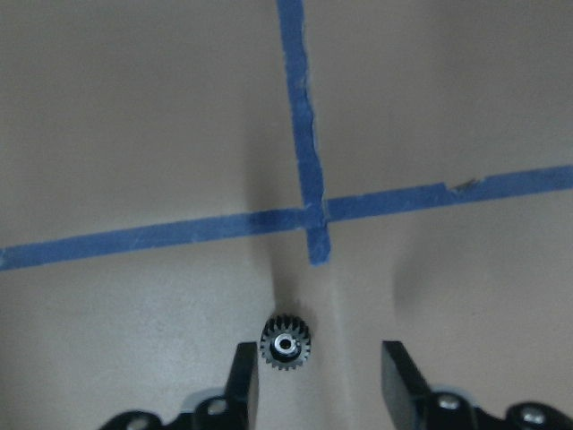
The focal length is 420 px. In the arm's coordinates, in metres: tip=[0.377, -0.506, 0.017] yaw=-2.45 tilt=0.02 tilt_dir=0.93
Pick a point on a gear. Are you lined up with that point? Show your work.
Gear: at (285, 338)
Going straight down, the gripper lands at: (316, 337)
Gap right in the picture: about -0.014 m
Gap up in the picture: about 0.002 m
Picture right, in the arm's axes = (cos(yaw), sin(yaw)) = (cos(-2.45), sin(-2.45)) = (-0.770, -0.638)
Picture up, in the arm's axes = (-sin(yaw), cos(yaw)) = (0.638, -0.770)
Move = gap right * picture right + gap up * picture up = -0.014 * (-0.770, -0.638) + 0.002 * (0.638, -0.770) = (0.012, 0.007) m
New position = tip + move = (0.377, -0.506) + (0.012, 0.007) = (0.389, -0.499) m
Length of the move = sqrt(0.012^2 + 0.007^2) = 0.014 m
Lined up (within 0.02 m)? 0.014 < 0.02, so yes
